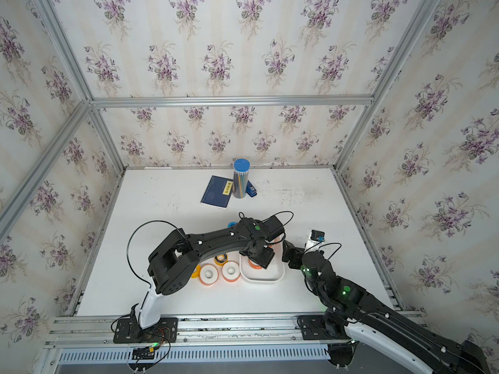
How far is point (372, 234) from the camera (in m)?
1.039
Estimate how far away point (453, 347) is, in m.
0.454
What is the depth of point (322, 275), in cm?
59.2
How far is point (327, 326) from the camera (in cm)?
66.3
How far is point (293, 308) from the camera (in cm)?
80.4
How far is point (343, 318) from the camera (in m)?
0.641
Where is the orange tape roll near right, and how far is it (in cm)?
(231, 269), 87.4 cm
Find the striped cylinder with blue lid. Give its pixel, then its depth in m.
(240, 179), 1.003 m
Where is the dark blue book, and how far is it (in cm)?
(217, 193), 111.2 cm
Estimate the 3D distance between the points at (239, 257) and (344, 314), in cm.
36.8
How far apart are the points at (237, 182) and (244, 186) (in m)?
0.050
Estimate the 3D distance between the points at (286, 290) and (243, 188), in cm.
45.6
